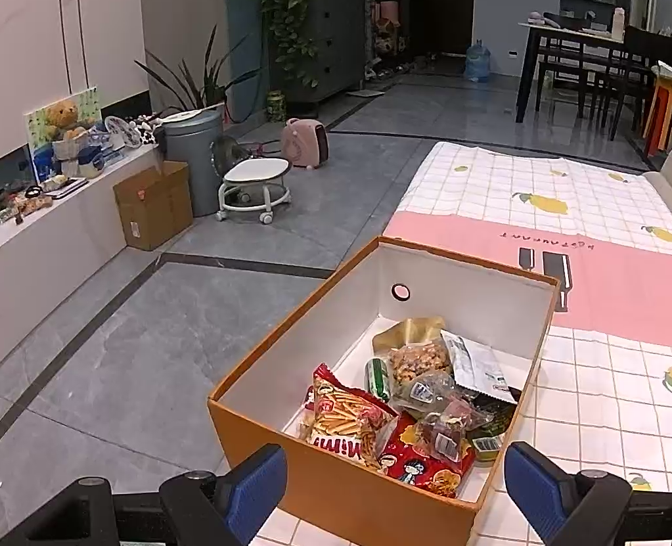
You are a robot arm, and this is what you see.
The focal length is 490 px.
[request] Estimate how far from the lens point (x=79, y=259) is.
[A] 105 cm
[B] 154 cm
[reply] B
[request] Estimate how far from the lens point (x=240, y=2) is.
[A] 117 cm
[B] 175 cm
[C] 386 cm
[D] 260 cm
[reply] D
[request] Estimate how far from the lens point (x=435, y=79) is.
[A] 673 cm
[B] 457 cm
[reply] B
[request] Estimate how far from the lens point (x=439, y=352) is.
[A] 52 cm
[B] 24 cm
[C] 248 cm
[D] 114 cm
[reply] A
